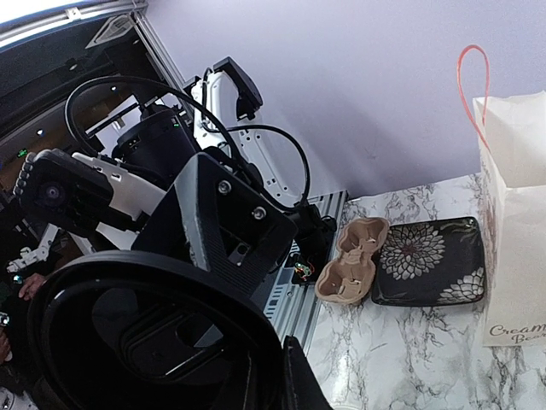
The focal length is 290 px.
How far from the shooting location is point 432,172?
2.211ft

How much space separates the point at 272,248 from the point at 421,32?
2.027ft

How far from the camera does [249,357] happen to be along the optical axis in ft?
0.257

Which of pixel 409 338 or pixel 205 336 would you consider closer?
pixel 205 336

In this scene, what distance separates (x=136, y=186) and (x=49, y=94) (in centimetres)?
401.3

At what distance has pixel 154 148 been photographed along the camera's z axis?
0.215 meters

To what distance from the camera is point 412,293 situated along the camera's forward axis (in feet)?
1.421

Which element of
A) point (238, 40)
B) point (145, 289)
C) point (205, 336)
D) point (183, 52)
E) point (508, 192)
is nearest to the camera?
point (145, 289)

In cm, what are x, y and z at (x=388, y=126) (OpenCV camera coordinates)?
(29.5, -18.2, 65.2)

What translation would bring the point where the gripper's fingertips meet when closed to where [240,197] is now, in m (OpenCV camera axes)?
(-0.014, -0.054, 0.048)

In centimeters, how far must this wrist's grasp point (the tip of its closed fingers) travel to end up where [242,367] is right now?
2.2

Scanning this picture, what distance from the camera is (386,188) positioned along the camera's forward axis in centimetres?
75.2

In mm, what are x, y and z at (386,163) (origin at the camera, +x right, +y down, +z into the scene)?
(309, -100, 711)

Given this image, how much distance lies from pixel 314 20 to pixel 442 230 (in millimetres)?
513

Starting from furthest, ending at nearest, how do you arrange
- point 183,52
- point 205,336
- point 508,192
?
point 183,52 → point 508,192 → point 205,336

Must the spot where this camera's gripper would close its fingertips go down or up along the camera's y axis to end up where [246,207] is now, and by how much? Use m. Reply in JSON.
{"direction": "up", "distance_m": 0.049}

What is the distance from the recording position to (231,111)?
1.300ft

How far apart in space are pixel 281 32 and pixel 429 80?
0.354 metres

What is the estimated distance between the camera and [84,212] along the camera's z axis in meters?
0.149

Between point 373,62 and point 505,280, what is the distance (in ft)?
1.716

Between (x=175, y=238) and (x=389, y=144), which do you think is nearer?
(x=175, y=238)

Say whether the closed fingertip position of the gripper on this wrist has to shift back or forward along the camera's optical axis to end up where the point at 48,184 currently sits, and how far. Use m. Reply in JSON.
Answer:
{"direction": "forward", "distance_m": 0.037}

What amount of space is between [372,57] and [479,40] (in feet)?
0.834

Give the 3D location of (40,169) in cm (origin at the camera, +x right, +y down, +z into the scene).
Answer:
(-12.0, -1.8, 12.5)

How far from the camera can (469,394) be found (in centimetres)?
26.1

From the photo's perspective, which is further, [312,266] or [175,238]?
[312,266]

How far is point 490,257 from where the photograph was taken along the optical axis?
0.303 metres
